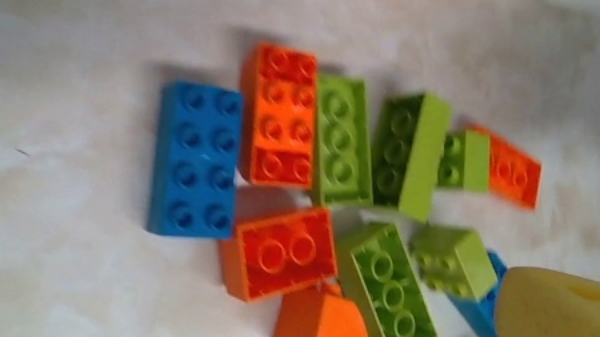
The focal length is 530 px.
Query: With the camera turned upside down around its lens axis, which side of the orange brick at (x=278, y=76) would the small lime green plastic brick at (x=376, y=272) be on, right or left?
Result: left
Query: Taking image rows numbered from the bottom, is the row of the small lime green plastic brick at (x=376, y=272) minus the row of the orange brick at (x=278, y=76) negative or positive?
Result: negative
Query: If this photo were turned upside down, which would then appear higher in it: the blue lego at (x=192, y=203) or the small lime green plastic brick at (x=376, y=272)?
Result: the small lime green plastic brick
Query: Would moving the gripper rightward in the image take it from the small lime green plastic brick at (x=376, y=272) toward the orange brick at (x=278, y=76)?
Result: no
